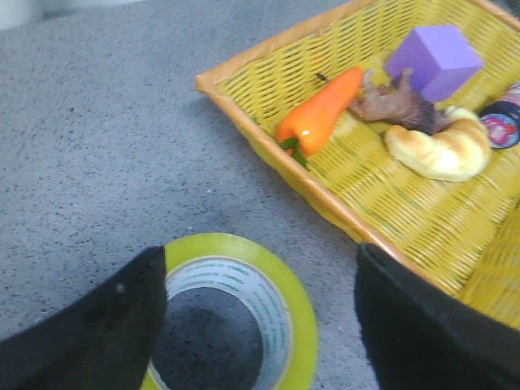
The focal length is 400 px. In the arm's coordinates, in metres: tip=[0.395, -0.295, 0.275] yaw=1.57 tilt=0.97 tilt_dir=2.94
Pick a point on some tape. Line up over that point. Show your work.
Tape: at (228, 263)
Going straight down, the gripper lands at: (177, 371)
Error right in the image: about 0.018 m
Error up in the image: about 0.056 m
Image right, in the arm's axes = (cos(yaw), sin(yaw)) = (cos(1.57), sin(1.57)) = (0.001, 1.000)
Image up, in the arm's axes = (-sin(yaw), cos(yaw)) = (-1.000, 0.001)
Move = error right * image right + error up * image up = 0.018 * (0.001, 1.000) + 0.056 * (-1.000, 0.001) = (-0.056, 0.018) m
Target = tip + move = (0.395, -0.295) + (-0.056, 0.018) = (0.339, -0.277) m
Length of the move = sqrt((-0.056)^2 + 0.018^2) = 0.059 m
Already lined up (within 0.02 m)? 0.059 >= 0.02, so no
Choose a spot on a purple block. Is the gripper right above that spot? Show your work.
Purple block: at (439, 53)
Going straight down, the gripper lands at: (177, 371)
Error right in the image: about 0.214 m
Error up in the image: about 0.292 m
Image right, in the arm's axes = (cos(yaw), sin(yaw)) = (cos(1.57), sin(1.57)) = (0.001, 1.000)
Image up, in the arm's axes = (-sin(yaw), cos(yaw)) = (-1.000, 0.001)
Move = error right * image right + error up * image up = 0.214 * (0.001, 1.000) + 0.292 * (-1.000, 0.001) = (-0.292, 0.214) m
Target = tip + move = (0.395, -0.295) + (-0.292, 0.214) = (0.103, -0.081) m
Length of the move = sqrt((-0.292)^2 + 0.214^2) = 0.362 m
Lined up (within 0.02 m)? 0.362 >= 0.02, so no
